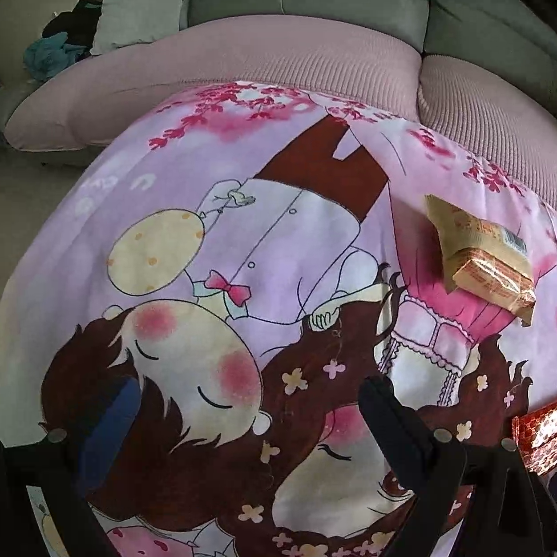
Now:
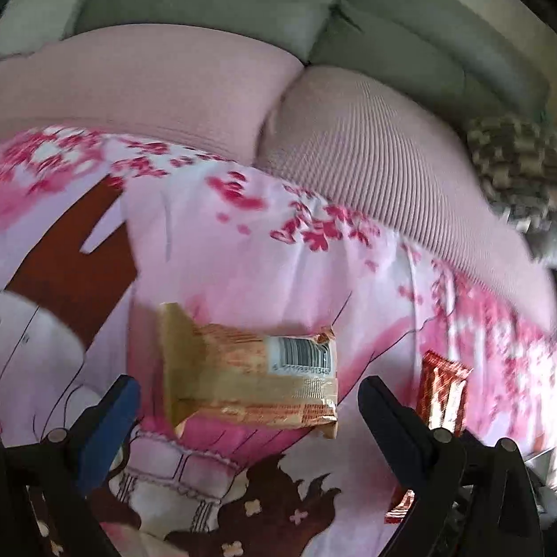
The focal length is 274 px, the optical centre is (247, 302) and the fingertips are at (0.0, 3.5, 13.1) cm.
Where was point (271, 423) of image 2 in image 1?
[505, 286]
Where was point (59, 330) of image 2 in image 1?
[330, 206]
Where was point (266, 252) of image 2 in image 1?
[465, 185]
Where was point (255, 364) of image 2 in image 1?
[497, 233]
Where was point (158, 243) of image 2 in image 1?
[394, 163]
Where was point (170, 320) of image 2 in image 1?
[433, 206]
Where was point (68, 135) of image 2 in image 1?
[266, 87]
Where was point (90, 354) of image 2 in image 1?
[363, 227]
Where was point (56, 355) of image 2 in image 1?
[328, 225]
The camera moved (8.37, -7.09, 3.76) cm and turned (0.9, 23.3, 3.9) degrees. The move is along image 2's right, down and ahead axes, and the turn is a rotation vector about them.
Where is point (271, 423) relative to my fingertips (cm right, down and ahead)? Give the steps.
In image 1: (505, 286)
Lens distortion: too large to triangulate
Estimated depth ≈ 11.6 cm
Right of the camera ≈ 1.1 cm
Down from the camera ≈ 5.5 cm
Offset = (right, down, depth) − fingertips = (1.1, 5.5, 11.6) − (0.0, 3.5, 13.1) = (1.1, 2.0, -1.5) cm
Would closing now pinch that exact spot? maybe
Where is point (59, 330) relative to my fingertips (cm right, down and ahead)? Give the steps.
In image 1: (330, 206)
Lens distortion: too large to triangulate
Estimated depth ≈ 12.3 cm
Right of the camera ≈ -10.3 cm
Down from the camera ≈ 1.5 cm
Offset = (right, down, depth) − fingertips = (-10.3, 1.5, 12.3) − (0.0, 3.5, 13.1) = (-10.3, -2.0, -0.8) cm
Would closing now pinch that exact spot? no
